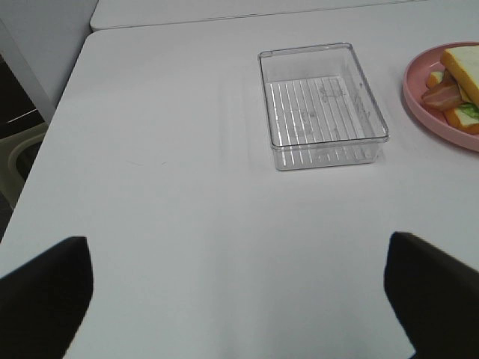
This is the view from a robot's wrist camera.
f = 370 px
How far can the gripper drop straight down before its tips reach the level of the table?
24.4 centimeters.

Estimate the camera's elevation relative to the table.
35.7 centimeters.

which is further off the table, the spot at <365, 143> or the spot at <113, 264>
The spot at <365, 143>.

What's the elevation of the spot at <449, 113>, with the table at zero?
1.9 centimeters.

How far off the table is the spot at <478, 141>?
2.7 centimeters.

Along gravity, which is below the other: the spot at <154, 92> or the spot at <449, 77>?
The spot at <154, 92>.

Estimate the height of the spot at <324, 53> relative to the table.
3.9 centimeters.

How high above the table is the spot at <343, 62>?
2.8 centimeters.

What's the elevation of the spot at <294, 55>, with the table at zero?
4.0 centimeters.

